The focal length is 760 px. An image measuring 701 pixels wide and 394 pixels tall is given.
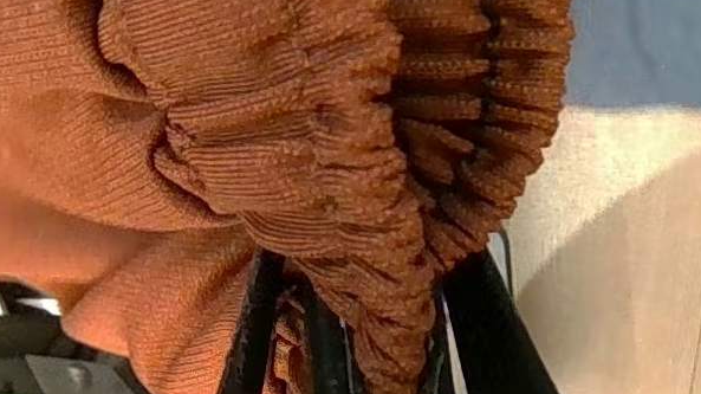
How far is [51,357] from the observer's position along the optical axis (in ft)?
1.281

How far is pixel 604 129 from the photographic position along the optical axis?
2.529 ft

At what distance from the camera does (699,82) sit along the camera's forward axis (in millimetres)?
200

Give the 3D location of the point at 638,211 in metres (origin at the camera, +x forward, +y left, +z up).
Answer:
(0.807, -0.294, -0.015)

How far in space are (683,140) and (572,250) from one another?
160 mm

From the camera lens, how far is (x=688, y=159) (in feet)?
2.531

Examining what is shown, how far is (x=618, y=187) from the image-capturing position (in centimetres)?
80.0

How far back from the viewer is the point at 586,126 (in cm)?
77.3

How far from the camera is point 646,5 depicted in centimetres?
17.8

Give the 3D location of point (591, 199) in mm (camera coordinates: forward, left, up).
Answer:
(812, -248, -3)

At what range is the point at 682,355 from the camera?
865 mm
